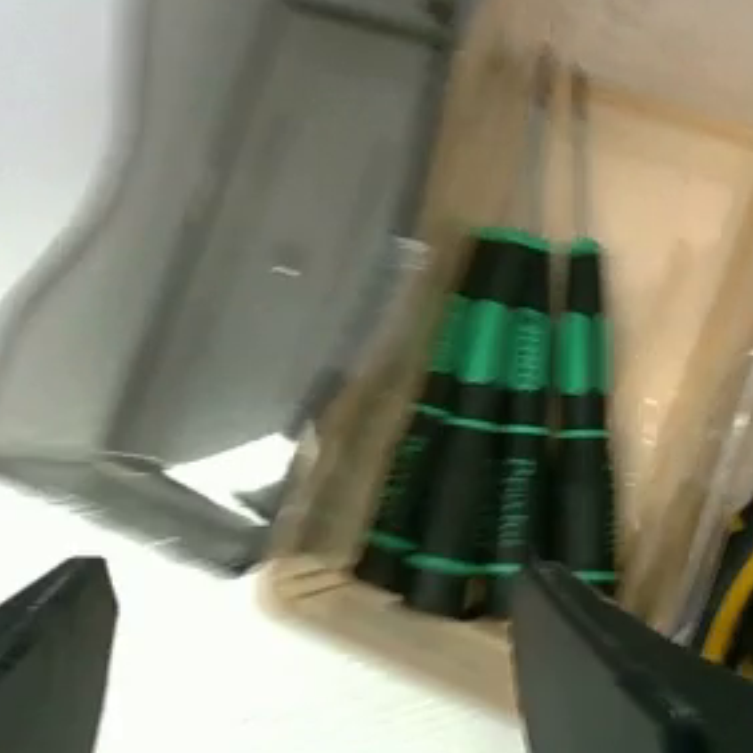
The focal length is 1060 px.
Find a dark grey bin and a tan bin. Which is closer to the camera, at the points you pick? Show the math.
Dark grey bin: pixel (265, 201), depth ≈ 30.1 cm
Tan bin: pixel (716, 68), depth ≈ 24.9 cm
Depths: 24.9 < 30.1
Answer: tan bin
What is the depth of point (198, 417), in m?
0.301
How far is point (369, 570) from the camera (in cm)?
26.8
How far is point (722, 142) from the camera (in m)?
0.271
